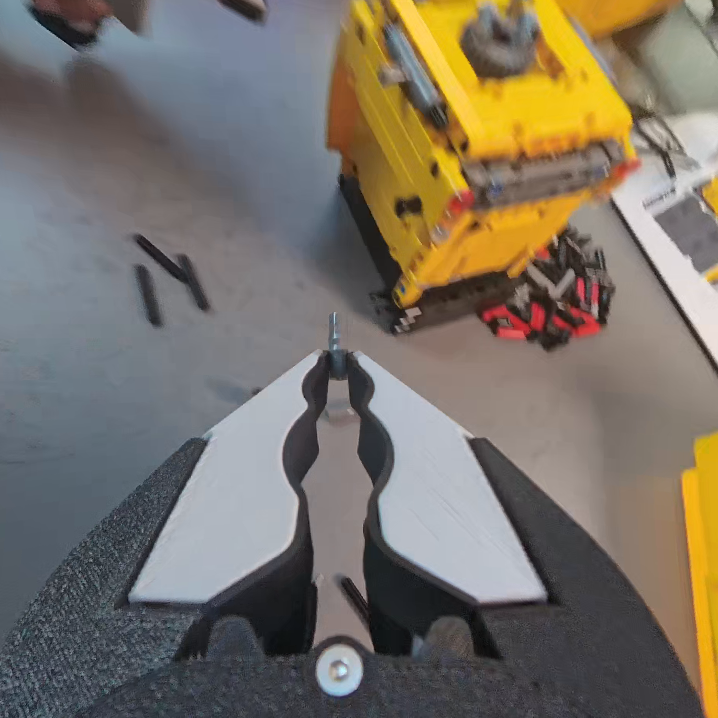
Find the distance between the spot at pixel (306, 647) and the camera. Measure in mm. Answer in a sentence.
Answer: The camera sees the spot at pixel (306, 647) at a depth of 161 millimeters.
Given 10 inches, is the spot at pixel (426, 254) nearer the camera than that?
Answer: Yes
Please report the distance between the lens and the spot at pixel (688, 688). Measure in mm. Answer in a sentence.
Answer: The distance between the lens and the spot at pixel (688, 688) is 52 millimeters.
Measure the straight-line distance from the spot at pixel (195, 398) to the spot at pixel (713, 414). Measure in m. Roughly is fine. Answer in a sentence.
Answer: The segment joining the spot at pixel (195, 398) and the spot at pixel (713, 414) has a length of 0.29 meters.
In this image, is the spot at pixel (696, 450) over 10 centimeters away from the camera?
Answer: Yes
